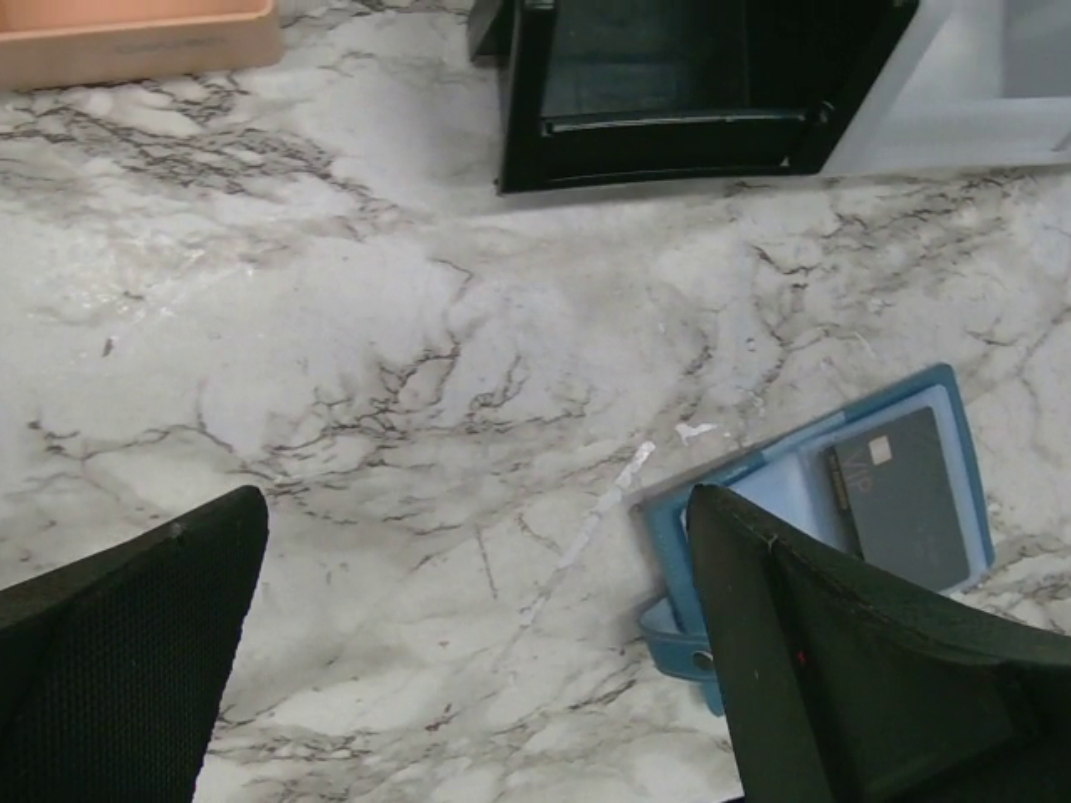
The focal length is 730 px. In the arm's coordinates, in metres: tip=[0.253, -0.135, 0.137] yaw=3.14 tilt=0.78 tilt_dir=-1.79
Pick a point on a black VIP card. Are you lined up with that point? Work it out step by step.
Black VIP card: at (887, 469)
Where the gripper would land if lowered straight down: (416, 422)
Offset right in the picture ≈ 0.199 m
Offset up in the picture ≈ -0.025 m
Picture right, in the arm's axes = (cos(yaw), sin(yaw)) = (cos(3.14), sin(3.14)) = (-1.000, 0.002)
Picture up, in the arm's axes = (-sin(yaw), cos(yaw)) = (-0.002, -1.000)
Move = offset right * picture right + offset up * picture up = 0.199 * (-1.000, 0.002) + (-0.025) * (-0.002, -1.000) = (-0.199, 0.025) m
Target = tip + move = (0.253, -0.135) + (-0.199, 0.025) = (0.054, -0.110) m
Length of the move = sqrt((-0.199)^2 + 0.025^2) = 0.201 m
Lined up (within 0.02 m)? 0.201 >= 0.02, so no
